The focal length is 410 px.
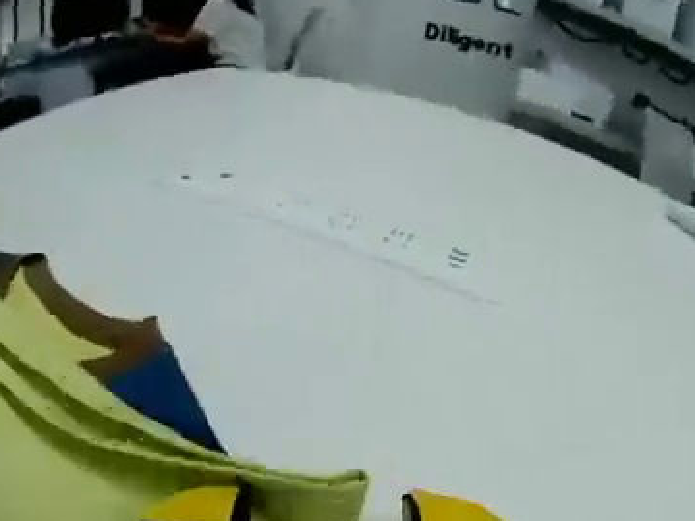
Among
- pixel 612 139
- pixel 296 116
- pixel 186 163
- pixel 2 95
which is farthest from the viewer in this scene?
pixel 2 95

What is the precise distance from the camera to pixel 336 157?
0.41 m

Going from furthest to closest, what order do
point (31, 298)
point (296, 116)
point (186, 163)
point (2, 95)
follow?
point (2, 95) → point (296, 116) → point (186, 163) → point (31, 298)

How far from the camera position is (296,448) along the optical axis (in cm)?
14.1

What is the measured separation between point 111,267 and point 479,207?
11.86 inches

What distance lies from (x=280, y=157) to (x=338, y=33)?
2084mm

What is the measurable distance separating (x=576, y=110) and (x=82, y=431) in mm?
2051

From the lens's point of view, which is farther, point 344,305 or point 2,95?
point 2,95

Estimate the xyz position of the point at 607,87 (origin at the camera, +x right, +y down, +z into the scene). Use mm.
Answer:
(1483, -1021, 1836)

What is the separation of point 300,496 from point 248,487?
0.02m

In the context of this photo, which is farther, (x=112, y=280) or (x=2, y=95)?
(x=2, y=95)

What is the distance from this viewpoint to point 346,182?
1.173ft

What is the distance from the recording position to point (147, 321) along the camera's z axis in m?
0.17

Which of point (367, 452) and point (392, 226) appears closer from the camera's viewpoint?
point (367, 452)

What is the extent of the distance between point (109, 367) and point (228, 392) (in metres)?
0.06

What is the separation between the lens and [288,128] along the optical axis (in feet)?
1.59

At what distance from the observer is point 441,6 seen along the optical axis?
2015 millimetres

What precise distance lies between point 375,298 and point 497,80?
2.33 m

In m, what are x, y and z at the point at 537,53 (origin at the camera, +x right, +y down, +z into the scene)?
(0.983, -1.088, 1.746)

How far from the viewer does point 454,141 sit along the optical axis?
1.765 feet

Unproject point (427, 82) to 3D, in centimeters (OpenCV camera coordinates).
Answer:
(48.8, -107.9, 225.8)

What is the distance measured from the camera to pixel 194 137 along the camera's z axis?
0.43 m

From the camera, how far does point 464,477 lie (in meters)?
0.14
